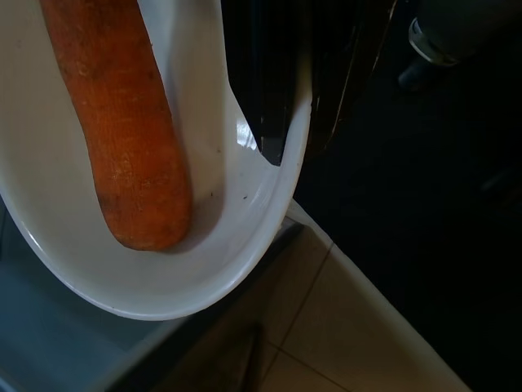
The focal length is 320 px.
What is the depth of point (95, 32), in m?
0.105
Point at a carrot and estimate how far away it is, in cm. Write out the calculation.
Location: (122, 131)
Endpoints: (83, 130), (168, 105)
Size in pixels = √((168 - 83)² + (130 - 105)²) = 89 px
Real size ≈ 3.2 cm
Distance from the camera = focal length × real size / size in pixels = 320 × 3.2 / 89 = 11.5 cm
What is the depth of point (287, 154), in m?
0.072
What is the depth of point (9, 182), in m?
0.131
